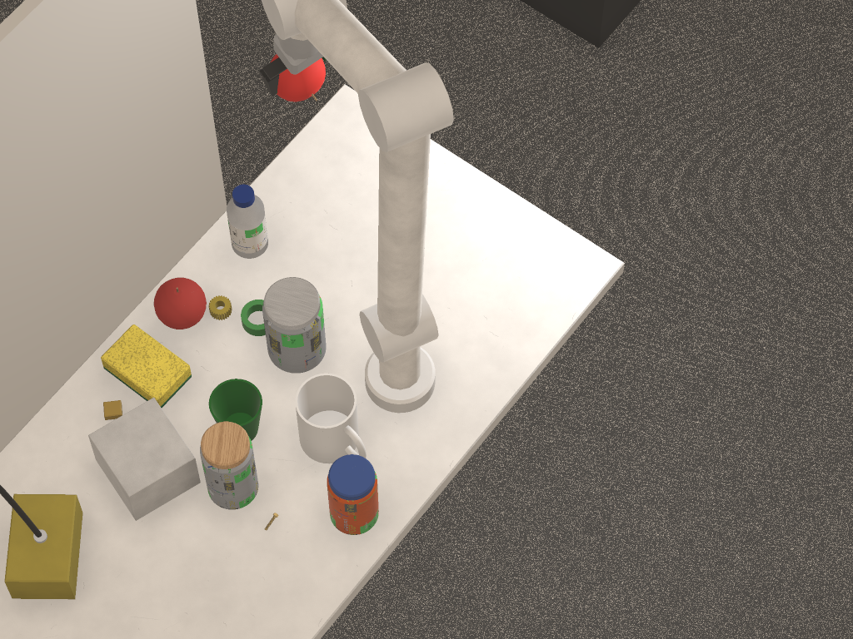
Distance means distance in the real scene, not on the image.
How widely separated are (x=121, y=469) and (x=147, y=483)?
41 millimetres

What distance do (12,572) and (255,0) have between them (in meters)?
1.864

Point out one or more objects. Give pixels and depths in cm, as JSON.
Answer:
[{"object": "sponge", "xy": [146, 366], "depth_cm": 305.2}, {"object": "jar", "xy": [294, 324], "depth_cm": 296.1}]

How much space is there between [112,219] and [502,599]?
0.938 metres

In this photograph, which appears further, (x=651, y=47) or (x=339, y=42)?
(x=651, y=47)

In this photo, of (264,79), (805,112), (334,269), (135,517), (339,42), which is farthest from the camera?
(805,112)

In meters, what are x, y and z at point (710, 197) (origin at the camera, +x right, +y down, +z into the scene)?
(0.537, -0.231, 4.245)

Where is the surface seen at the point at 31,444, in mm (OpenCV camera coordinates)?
(-534, 169, 3031)

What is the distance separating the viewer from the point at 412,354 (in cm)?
295.5

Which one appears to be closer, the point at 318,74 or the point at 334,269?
the point at 318,74

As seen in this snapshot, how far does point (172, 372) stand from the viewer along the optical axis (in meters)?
3.047

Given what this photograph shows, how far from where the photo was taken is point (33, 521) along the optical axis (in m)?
2.909

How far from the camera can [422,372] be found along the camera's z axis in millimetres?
3044

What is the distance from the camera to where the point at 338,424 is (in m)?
2.923

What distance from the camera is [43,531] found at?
2897mm

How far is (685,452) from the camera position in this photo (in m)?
3.994

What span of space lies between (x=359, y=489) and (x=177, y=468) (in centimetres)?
25.0

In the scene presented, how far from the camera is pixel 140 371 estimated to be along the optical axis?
3048mm
